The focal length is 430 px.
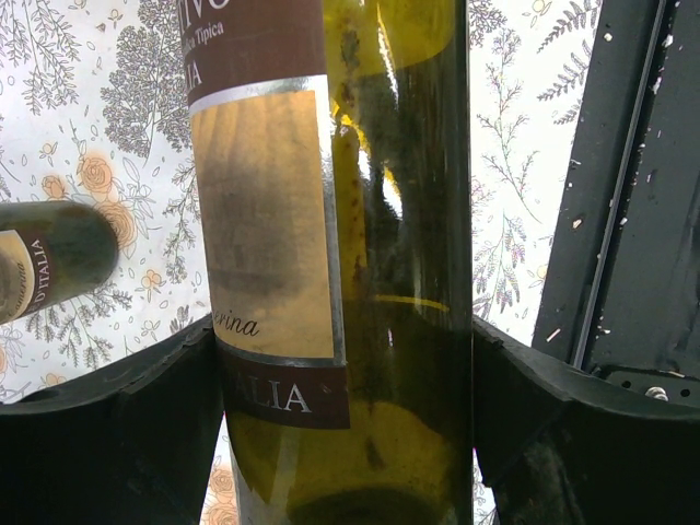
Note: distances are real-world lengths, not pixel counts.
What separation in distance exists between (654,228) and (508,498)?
26.3 centimetres

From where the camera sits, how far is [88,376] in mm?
85

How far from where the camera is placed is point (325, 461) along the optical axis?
9.5 cm

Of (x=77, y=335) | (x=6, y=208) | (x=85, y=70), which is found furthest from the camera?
(x=77, y=335)

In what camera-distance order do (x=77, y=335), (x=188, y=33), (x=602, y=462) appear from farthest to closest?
(x=77, y=335)
(x=188, y=33)
(x=602, y=462)

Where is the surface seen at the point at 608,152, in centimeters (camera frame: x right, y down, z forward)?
(17.7, -7.9, 29.1)

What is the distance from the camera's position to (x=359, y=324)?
0.091 metres

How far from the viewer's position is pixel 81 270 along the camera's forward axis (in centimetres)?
29.2

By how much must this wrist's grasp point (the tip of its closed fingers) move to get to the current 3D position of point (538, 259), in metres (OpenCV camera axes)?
(0.135, -0.024, 0.154)

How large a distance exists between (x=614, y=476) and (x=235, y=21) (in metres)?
0.104

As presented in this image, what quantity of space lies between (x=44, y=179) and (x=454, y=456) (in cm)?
37.6

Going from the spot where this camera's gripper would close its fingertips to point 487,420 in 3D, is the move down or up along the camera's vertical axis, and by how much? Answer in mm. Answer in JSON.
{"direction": "down", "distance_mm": 24}

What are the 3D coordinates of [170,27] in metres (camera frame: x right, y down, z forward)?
(-0.130, -0.171, 0.302)

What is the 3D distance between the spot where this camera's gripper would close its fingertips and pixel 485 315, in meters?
0.196

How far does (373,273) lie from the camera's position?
9.0cm

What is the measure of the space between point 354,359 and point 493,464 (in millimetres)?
56

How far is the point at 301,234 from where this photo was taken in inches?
3.46

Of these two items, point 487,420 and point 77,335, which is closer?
point 487,420

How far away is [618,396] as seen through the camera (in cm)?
7.7

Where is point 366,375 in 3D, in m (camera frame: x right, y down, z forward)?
(0.003, 0.024, 0.092)

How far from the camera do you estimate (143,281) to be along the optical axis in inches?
13.58

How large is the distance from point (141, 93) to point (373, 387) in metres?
0.314

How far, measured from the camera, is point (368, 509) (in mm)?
95

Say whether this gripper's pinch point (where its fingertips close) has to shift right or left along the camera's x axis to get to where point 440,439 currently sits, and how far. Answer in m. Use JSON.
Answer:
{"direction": "right", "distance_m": 0.023}

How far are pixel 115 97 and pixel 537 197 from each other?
12.48 inches

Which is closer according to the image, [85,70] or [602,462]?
[602,462]

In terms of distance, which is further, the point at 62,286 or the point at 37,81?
the point at 37,81
